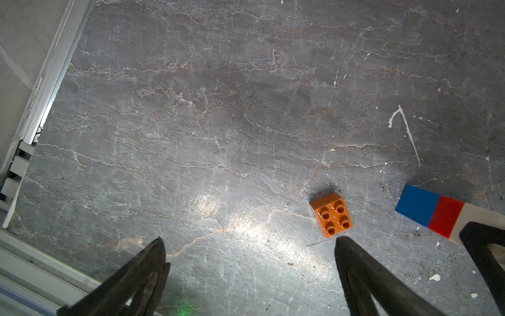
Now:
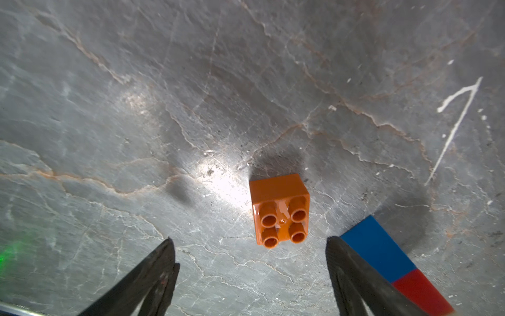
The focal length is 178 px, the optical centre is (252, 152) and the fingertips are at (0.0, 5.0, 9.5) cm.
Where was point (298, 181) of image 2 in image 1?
[334, 191]
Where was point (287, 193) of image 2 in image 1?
[330, 200]
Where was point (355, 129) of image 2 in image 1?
[350, 154]
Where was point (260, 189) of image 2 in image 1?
[316, 203]
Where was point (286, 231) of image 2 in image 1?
[339, 220]
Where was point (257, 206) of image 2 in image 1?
[317, 211]
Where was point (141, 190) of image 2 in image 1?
[259, 225]
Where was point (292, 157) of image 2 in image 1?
[325, 180]
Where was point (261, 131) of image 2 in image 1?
[304, 174]
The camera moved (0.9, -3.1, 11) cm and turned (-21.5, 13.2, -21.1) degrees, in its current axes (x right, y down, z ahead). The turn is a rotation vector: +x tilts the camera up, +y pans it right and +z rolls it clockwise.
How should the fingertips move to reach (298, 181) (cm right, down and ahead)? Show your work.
Same point in image 1: (334, 191)
Lens distortion: small
Without the rotation = (334, 191) rotated by (21.5, -13.2, 21.1) degrees = (281, 141)
Parallax in y = 141 - 181 = -40 px
Pixels from centre = 141 - 152 = -11 px
Depth = (focal length * move down - pixels from centre * move ahead) / parallax = (178 * (-3.1) - (-11) * 11) / (-40) = (-551.8 - (-121)) / (-40) = -430.8 / (-40) = 10.8 cm
Right of the camera = (x - centre x) * depth / focal length = (298 - 252) * 10.8 / 178 = 2.8 cm
Down from the camera = (y - centre y) * depth / focal length = (181 - 152) * 10.8 / 178 = 1.8 cm
Offset = (right, down, depth) - fingertips = (2.8, 1.8, 10.8) - (0.0, 5.0, 9.5) = (2.8, -3.2, 1.3) cm
Is that point where the fingertips would close? no
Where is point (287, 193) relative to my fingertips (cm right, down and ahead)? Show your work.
Same point in image 1: (330, 200)
Lens distortion: small
Without the rotation = (330, 200) rotated by (21.5, -13.2, 21.1) degrees = (275, 147)
Parallax in y = 147 - 193 = -46 px
Pixels from centre = 147 - 152 = -5 px
Depth = (focal length * move down - pixels from centre * move ahead) / parallax = (178 * (-3.1) - (-5) * 11) / (-46) = (-551.8 - (-55)) / (-46) = -496.8 / (-46) = 10.8 cm
Right of the camera: about 2.1 cm
Down from the camera: about 2.3 cm
Offset = (right, down, depth) - fingertips = (2.1, 2.3, 10.8) - (0.0, 5.0, 9.5) = (2.1, -2.7, 1.3) cm
Is that point where the fingertips would close? no
